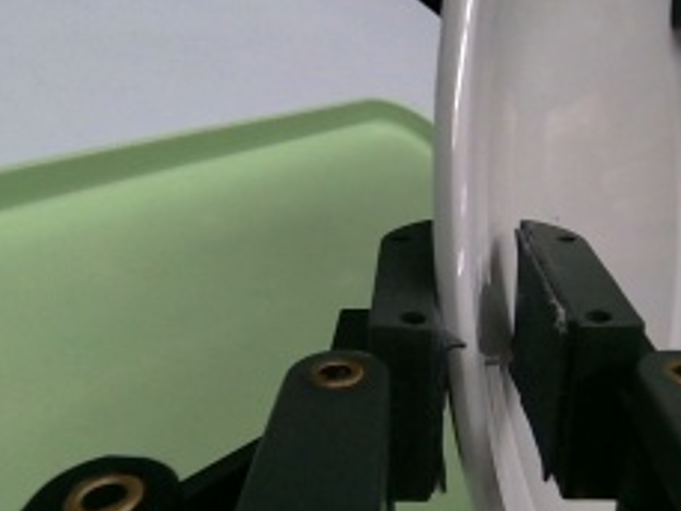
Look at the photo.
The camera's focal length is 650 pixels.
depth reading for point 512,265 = 12 cm
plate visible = YES
